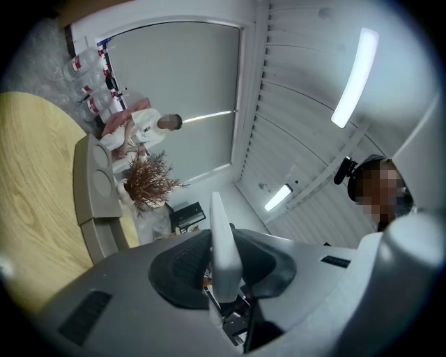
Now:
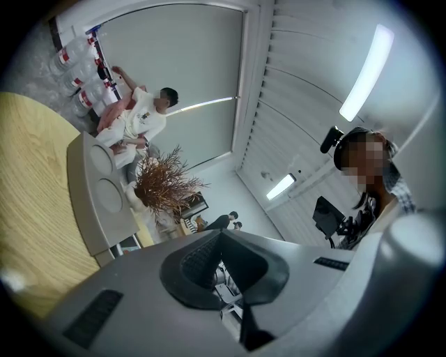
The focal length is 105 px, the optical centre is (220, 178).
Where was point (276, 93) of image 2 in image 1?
[271, 106]
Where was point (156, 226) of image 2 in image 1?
[151, 233]
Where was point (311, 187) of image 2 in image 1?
[308, 198]
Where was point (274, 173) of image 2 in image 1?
[271, 185]
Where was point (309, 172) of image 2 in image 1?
[306, 182]
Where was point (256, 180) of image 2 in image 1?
[254, 192]
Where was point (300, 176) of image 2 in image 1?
[297, 186]
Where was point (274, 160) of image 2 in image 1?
[272, 171]
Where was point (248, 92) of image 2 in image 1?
[245, 106]
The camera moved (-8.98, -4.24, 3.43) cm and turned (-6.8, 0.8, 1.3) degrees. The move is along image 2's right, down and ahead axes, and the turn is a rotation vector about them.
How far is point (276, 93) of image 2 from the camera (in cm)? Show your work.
Same point in image 1: (271, 106)
Lens distortion: too large to triangulate
Depth by eye ~ 151.8 cm
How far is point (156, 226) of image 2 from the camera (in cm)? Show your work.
Same point in image 1: (151, 233)
Lens distortion: too large to triangulate
Depth by eye ~ 163.2 cm
